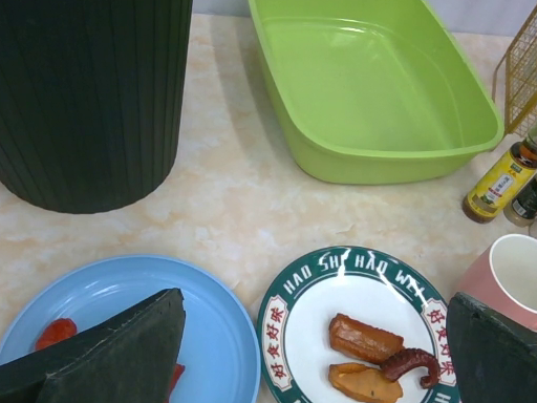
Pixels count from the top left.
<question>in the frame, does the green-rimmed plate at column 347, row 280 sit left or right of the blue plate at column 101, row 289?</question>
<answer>Right</answer>
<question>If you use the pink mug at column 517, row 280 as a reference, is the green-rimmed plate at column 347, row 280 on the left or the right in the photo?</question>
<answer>Left</answer>
